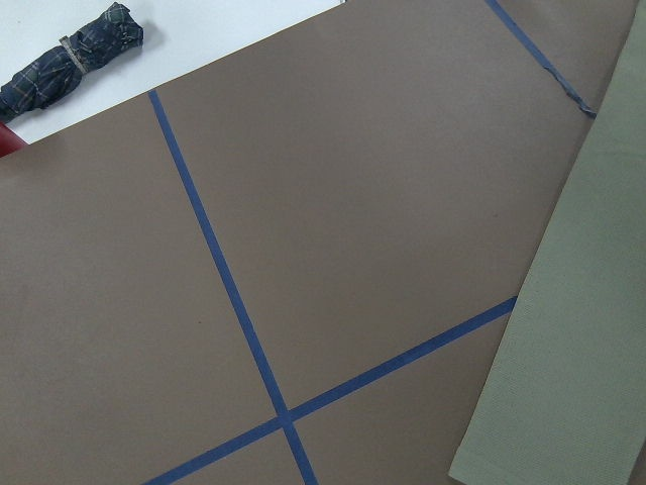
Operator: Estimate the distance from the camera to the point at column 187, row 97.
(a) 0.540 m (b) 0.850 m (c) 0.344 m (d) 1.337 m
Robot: (a)
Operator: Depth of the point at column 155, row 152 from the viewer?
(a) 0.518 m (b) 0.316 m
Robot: (a)
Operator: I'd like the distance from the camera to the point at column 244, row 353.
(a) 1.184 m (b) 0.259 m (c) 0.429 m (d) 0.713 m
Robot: (c)
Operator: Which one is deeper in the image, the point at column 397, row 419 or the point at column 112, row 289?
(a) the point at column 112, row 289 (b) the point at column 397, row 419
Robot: (a)
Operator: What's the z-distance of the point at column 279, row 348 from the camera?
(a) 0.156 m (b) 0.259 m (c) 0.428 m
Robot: (c)
